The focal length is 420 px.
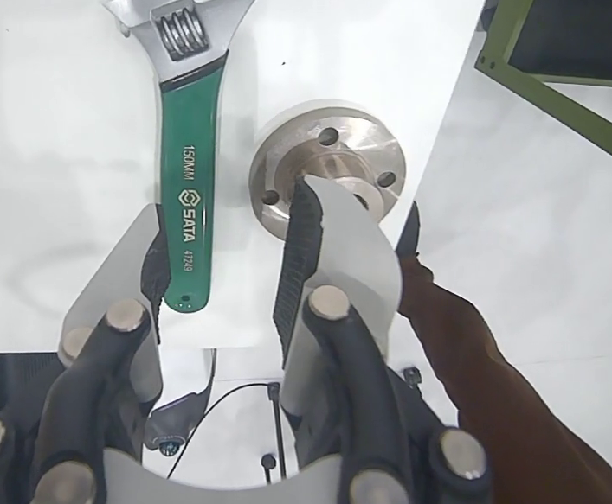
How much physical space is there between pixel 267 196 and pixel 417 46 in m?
0.070

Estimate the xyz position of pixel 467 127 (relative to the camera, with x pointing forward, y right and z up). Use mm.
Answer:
(889, 331, 258)

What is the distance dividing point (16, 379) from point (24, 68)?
0.679m

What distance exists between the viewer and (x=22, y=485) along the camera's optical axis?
62 mm

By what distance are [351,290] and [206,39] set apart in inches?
3.10

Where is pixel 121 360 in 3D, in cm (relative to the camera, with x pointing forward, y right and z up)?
(7.6, -3.5, -2.1)

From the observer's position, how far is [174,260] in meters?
0.161

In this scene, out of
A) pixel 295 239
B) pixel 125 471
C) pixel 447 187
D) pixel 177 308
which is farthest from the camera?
pixel 447 187

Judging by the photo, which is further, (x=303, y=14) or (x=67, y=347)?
(x=303, y=14)

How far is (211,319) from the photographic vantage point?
0.651ft

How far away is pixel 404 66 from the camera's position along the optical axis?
132 mm

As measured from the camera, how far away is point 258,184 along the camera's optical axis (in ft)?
0.483

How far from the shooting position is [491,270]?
46.98 inches

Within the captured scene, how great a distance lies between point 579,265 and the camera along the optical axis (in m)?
1.274

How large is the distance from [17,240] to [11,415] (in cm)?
10.6

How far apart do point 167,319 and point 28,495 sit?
0.446 feet

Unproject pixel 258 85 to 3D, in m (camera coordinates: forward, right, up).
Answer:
(0.126, -0.015, 0.053)

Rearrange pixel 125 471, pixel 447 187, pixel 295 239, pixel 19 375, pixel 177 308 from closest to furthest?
pixel 125 471 < pixel 295 239 < pixel 177 308 < pixel 19 375 < pixel 447 187

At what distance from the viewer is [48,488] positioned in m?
0.053

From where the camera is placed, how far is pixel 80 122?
12.2cm

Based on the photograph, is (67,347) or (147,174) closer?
(67,347)

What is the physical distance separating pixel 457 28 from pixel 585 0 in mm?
677

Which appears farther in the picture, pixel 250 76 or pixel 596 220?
pixel 596 220
